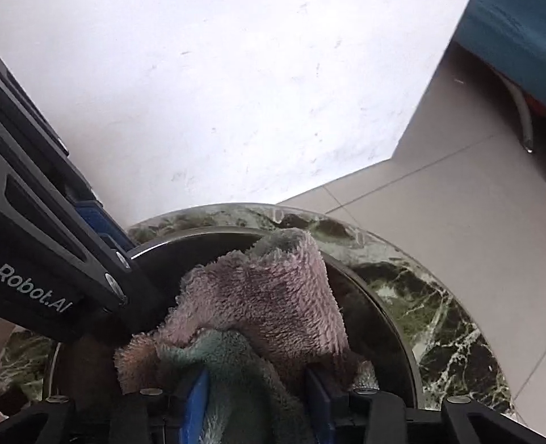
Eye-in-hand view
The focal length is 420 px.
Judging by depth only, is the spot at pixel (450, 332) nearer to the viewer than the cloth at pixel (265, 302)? No
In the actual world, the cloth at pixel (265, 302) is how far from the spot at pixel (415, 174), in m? Roughly 1.148 meters in a straight line.
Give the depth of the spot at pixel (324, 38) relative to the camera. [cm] Around 66.2 centimeters.
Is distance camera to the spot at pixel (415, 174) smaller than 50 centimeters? No
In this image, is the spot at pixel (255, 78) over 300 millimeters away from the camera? Yes
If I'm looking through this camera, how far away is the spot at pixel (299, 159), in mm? 907 millimeters or so.
